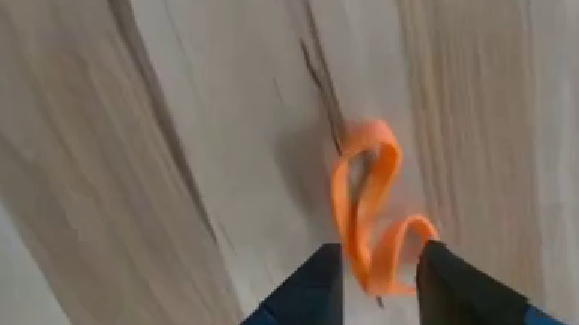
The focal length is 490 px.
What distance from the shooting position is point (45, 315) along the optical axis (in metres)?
0.132

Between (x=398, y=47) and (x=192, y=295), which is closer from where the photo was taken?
(x=398, y=47)

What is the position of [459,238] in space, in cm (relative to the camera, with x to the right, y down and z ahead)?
(4.7, 2.1, 13.1)

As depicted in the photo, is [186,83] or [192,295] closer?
[186,83]

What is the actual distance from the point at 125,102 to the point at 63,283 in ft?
0.168

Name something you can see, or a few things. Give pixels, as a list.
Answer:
- twisted orange band (368,216)

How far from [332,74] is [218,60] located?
26 millimetres

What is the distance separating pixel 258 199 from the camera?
4.85 inches

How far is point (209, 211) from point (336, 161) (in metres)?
0.034

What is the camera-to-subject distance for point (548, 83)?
4.57 inches

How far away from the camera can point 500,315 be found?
0.220 ft

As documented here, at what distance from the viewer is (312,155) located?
120 millimetres

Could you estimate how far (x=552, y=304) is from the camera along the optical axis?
0.464 ft

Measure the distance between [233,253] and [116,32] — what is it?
0.195 feet

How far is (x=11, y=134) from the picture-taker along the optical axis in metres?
0.114

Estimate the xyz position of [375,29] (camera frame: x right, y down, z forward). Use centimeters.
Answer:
(2.0, -3.0, 11.0)

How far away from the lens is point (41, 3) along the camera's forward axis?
105 mm
